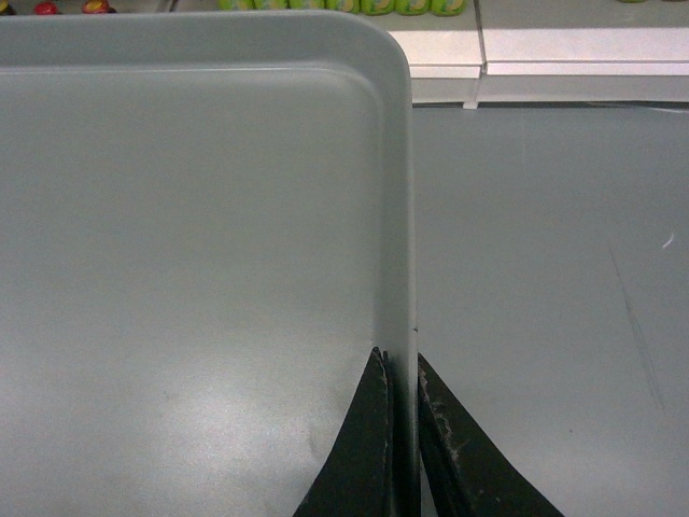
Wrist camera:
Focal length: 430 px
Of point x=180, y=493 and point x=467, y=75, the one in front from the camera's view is point x=180, y=493.
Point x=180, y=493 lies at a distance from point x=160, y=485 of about 0.2 inches.
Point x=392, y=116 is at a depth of 5.2 inches.
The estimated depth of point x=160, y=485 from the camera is 3.8 inches.
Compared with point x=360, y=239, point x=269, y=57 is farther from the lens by 0.9 inches.
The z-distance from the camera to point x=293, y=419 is 3.9 inches.
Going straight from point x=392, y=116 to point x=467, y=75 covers 44.6 inches.
